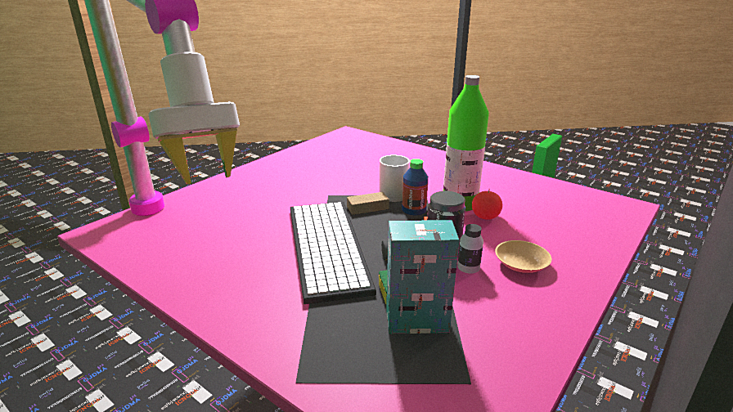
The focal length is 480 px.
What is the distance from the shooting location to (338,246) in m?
0.993

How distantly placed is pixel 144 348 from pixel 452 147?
143.6 centimetres

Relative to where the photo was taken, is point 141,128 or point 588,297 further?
point 141,128

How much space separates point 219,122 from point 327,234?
0.358 metres

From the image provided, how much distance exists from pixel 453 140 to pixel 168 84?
616 millimetres

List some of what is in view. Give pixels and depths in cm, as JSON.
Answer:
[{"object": "mug", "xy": [393, 176], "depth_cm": 117.3}, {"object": "bottle", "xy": [415, 189], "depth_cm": 111.1}]

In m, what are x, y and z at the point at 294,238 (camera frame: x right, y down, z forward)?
(-0.151, 0.068, 1.024)

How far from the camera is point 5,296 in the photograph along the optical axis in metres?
2.115

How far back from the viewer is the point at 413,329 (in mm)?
780

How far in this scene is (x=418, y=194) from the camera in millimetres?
1118

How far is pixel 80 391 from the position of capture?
1654 mm

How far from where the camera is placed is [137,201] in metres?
1.131

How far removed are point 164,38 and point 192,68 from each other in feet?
0.223

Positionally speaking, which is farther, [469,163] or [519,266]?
[469,163]

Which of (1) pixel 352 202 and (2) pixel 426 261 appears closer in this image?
(2) pixel 426 261

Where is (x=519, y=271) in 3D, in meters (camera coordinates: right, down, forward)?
(0.293, 0.126, 0.928)

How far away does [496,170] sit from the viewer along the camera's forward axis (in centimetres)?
138.6

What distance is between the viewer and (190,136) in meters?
0.761
